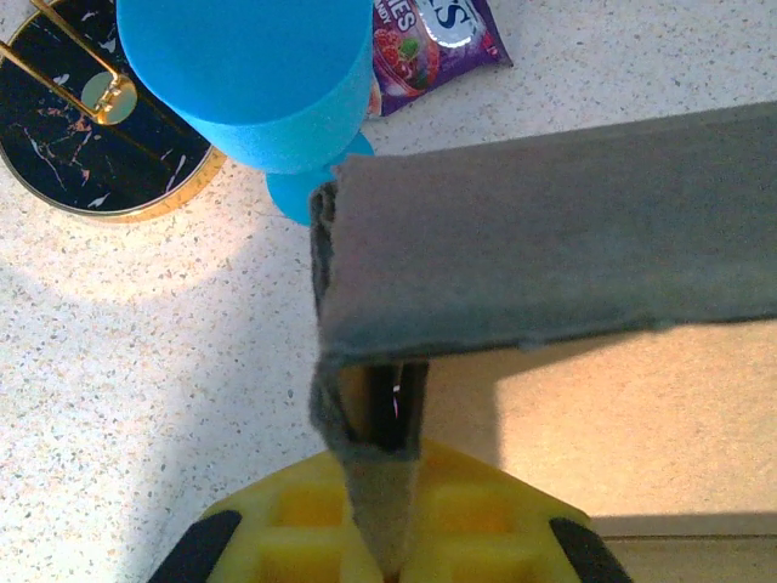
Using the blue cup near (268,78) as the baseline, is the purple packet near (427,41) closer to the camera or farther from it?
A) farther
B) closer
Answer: A
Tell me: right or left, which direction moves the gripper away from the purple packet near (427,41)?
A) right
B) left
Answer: B
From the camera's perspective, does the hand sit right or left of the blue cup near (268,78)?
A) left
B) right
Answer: B
